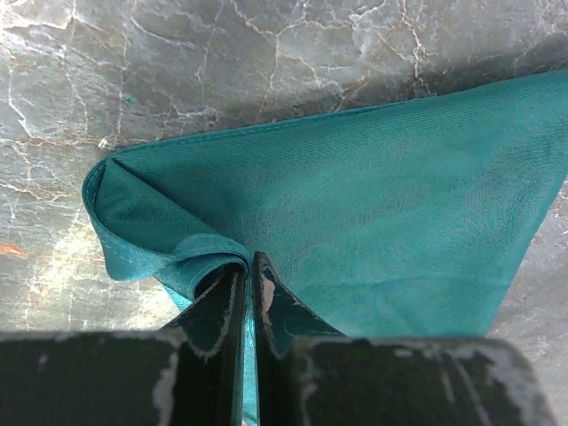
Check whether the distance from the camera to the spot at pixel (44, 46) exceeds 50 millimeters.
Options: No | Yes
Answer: Yes
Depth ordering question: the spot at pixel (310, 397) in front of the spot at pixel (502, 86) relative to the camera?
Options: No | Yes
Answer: Yes
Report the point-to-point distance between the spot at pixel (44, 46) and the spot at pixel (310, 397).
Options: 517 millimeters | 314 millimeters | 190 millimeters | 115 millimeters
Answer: 115 millimeters
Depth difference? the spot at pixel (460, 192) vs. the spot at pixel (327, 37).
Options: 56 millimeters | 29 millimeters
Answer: 56 millimeters
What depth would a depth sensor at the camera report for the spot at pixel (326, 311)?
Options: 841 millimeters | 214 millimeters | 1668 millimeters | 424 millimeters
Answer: 214 millimeters
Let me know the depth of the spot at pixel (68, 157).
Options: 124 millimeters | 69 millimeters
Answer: 124 millimeters
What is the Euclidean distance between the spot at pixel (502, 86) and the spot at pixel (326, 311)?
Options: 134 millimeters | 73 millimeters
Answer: 134 millimeters
